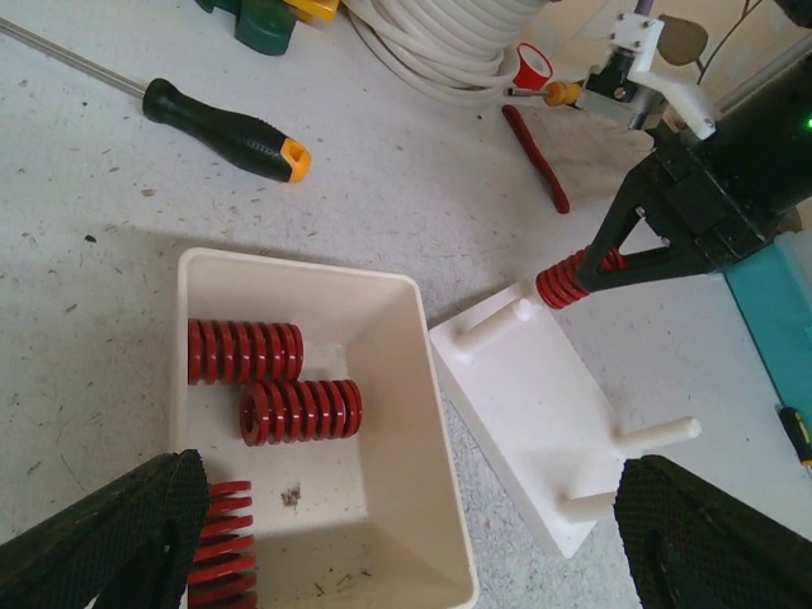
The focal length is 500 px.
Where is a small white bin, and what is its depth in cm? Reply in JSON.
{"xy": [373, 536], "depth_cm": 24.5}
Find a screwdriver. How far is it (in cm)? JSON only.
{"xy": [255, 146], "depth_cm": 29.0}
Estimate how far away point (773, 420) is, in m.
0.529
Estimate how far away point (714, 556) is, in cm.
6.6
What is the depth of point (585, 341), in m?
0.414
